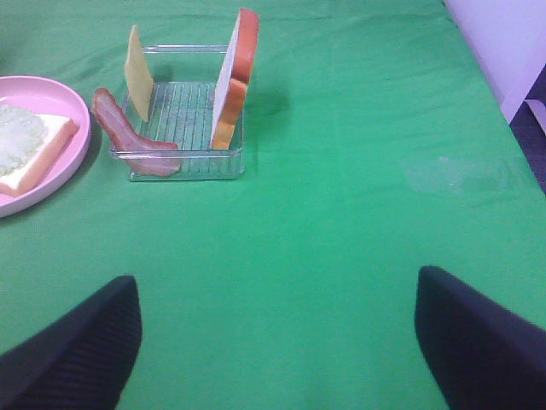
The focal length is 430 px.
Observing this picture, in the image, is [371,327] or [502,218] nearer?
[371,327]

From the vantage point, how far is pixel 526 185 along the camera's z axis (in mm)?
464

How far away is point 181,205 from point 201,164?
0.175 feet

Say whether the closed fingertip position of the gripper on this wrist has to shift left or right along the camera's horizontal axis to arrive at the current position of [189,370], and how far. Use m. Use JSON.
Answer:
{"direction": "left", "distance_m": 0.065}

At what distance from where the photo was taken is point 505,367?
80 millimetres

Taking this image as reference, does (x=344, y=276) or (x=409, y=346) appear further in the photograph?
(x=344, y=276)

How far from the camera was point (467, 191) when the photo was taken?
0.458 m

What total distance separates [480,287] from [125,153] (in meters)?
0.361

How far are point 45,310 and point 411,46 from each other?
57.1cm

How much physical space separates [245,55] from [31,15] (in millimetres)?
449

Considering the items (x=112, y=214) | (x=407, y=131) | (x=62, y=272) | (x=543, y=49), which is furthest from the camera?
(x=543, y=49)

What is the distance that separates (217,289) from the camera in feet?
1.247

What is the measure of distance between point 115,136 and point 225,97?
0.381 feet

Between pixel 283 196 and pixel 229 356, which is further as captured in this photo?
pixel 283 196

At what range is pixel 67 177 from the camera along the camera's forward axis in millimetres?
443

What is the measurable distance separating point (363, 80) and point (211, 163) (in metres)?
0.252

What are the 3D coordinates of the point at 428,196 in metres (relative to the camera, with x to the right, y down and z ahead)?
(0.164, 0.007, 0.453)

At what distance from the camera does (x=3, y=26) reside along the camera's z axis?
0.642 meters

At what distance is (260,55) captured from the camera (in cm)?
61.2

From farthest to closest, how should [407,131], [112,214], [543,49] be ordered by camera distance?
[543,49], [407,131], [112,214]

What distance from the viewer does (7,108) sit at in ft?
1.602

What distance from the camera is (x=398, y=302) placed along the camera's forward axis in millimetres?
375

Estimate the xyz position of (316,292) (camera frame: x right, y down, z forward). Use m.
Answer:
(0.038, 0.091, 0.380)

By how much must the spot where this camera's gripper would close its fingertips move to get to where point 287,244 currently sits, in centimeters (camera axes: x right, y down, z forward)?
(1.3, 2.1, 29.1)

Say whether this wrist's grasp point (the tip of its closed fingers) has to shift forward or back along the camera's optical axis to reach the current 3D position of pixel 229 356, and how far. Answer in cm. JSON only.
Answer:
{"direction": "forward", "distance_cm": 22.4}

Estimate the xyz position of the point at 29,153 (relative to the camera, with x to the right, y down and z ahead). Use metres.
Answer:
(-0.251, -0.038, 0.444)

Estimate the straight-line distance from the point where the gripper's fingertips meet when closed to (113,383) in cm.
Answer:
4.5
